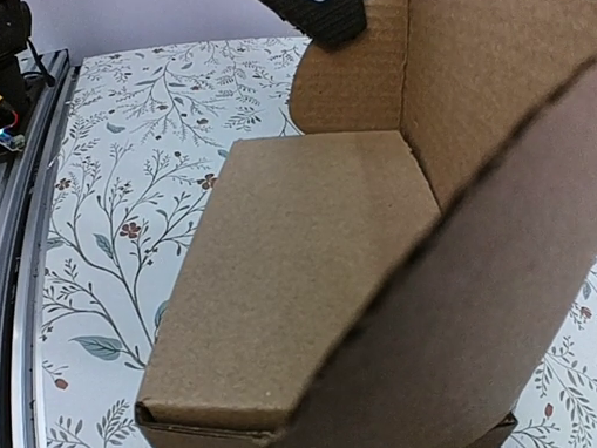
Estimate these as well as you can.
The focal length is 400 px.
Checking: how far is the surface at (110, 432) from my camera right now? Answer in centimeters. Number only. 17.0
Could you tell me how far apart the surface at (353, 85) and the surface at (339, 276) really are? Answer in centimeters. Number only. 7.9
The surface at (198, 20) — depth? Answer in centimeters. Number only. 57.2
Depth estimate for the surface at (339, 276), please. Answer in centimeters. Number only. 7.3
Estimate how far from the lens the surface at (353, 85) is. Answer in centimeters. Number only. 12.8
